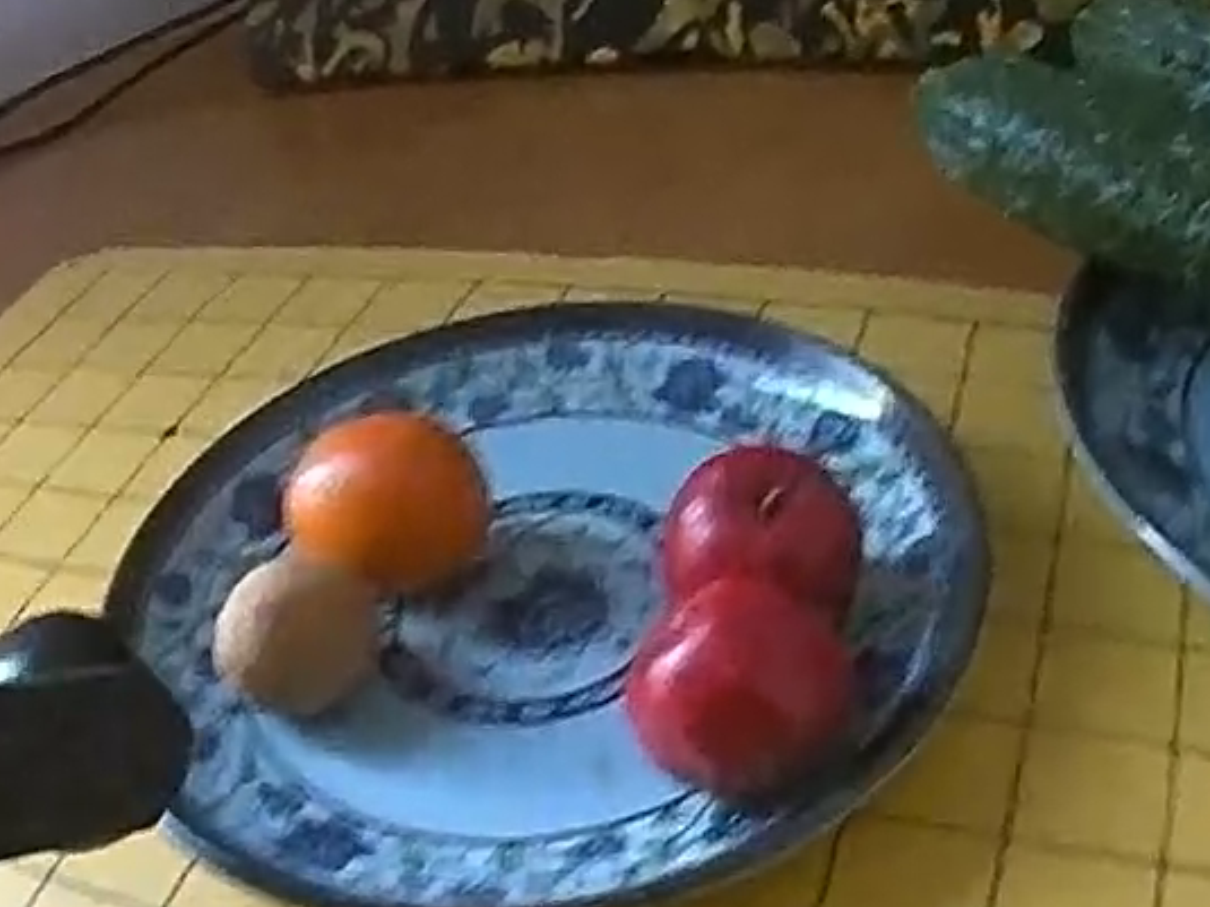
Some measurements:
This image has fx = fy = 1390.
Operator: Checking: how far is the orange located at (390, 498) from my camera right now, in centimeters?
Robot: It's about 22 cm away.
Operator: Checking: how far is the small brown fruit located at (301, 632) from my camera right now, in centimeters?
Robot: It's about 21 cm away.
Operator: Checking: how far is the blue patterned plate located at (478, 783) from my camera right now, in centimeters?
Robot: It's about 21 cm away.
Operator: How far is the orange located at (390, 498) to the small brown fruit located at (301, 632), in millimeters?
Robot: Straight line: 28 mm.
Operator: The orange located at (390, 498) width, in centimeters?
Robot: The orange located at (390, 498): about 3 cm.
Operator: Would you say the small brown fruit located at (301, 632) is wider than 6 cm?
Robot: No
